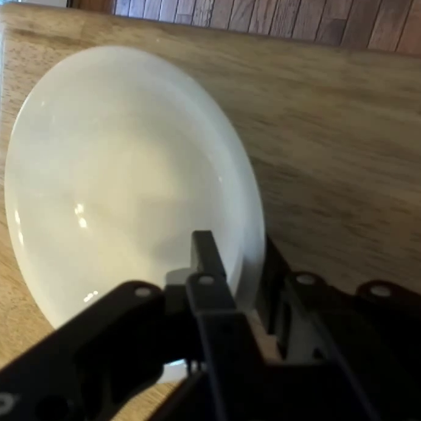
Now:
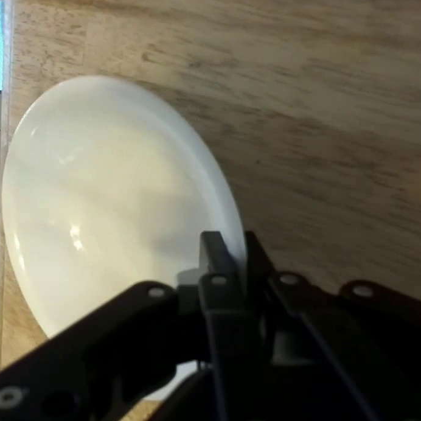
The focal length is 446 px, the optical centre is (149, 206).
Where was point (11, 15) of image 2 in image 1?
[2, 51]
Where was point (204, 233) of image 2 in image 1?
moved
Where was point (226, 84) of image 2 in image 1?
hidden
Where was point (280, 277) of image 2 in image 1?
on the gripper
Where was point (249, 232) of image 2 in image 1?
moved
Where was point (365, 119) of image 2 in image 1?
[340, 170]
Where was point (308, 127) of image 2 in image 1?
[286, 174]
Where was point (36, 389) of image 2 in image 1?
on the gripper
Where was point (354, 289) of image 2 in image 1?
on the gripper
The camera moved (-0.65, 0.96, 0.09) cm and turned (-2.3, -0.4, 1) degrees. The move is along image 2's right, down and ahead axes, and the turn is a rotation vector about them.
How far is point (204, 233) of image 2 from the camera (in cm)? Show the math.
In image 1: it moved, so can't triangulate
Depth by eye: about 16.6 cm
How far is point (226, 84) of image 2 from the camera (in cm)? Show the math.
In image 1: hidden, so can't triangulate
Depth by eye: about 17.7 cm
